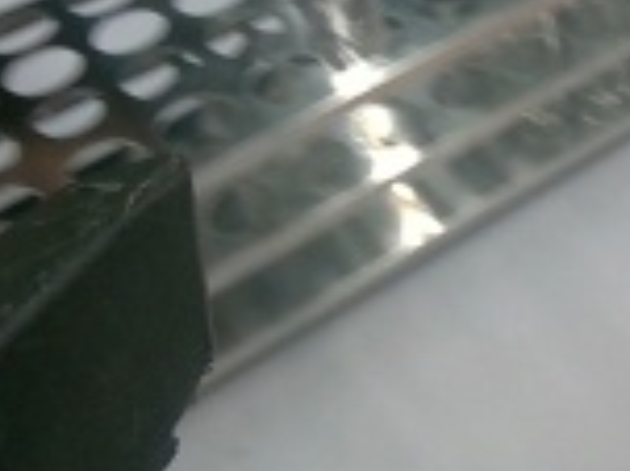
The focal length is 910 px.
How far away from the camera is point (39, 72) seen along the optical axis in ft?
0.821

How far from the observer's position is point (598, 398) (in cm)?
22.4

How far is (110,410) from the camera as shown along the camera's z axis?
0.269ft

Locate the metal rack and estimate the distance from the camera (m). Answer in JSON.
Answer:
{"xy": [173, 97], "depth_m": 0.231}

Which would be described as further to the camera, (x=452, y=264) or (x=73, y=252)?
(x=452, y=264)

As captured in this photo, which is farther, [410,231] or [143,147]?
[410,231]

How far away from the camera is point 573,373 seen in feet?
0.758

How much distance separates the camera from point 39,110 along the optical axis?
0.240 meters

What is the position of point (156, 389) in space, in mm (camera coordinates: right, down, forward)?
(-14, 14, 89)

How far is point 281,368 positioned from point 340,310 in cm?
2.3

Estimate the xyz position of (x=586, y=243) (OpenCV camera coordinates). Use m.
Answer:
(0.079, 0.003, 0.257)

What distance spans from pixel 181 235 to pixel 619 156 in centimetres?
21.3

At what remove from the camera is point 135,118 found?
0.228 meters

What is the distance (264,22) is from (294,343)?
0.088 meters

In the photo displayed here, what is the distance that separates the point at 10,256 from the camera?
8.1 cm

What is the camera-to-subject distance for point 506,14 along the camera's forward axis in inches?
8.74

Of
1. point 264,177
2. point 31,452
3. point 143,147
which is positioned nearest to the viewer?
point 31,452
